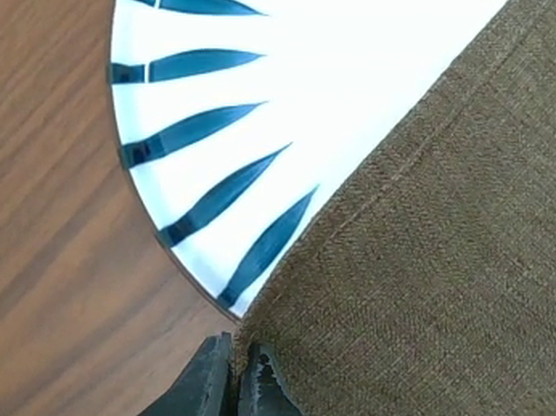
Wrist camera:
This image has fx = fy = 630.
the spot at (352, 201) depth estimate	17.9 cm
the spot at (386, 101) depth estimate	19.6 cm
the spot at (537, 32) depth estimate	18.5 cm
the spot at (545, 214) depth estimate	17.8 cm
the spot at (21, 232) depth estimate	22.2 cm
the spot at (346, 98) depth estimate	19.9 cm
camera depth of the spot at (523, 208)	17.9 cm
